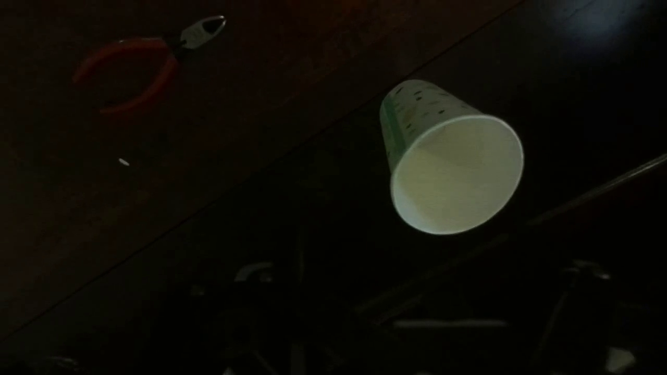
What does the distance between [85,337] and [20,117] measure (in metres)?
0.284

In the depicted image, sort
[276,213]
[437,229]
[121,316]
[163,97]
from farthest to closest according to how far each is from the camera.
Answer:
[121,316], [276,213], [163,97], [437,229]

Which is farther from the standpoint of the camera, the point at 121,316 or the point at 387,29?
the point at 121,316

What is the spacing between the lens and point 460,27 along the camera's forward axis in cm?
30.2

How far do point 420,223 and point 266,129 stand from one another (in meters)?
0.158

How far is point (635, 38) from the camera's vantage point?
31.8 centimetres

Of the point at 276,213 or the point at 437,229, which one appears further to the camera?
the point at 276,213

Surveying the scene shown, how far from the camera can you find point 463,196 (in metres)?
0.281

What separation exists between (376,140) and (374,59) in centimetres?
7.3

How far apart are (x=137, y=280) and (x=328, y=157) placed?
255 mm

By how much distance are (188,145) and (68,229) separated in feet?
0.524

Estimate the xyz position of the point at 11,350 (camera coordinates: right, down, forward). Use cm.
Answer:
(-39.4, 19.6, 46.6)

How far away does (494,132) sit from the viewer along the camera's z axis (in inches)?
9.40

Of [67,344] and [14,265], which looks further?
[67,344]

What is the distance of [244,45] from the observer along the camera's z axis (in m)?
0.296

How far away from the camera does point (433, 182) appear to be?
0.299 metres

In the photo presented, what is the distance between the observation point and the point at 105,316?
1.464ft

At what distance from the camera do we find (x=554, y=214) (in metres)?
0.415

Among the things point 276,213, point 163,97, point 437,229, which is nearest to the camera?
point 437,229

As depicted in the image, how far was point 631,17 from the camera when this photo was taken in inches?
12.13

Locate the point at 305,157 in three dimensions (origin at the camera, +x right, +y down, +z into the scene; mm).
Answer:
(-28, -30, 353)

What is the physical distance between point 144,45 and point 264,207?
173 millimetres

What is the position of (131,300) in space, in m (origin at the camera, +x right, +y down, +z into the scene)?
(-0.232, 0.127, 0.436)
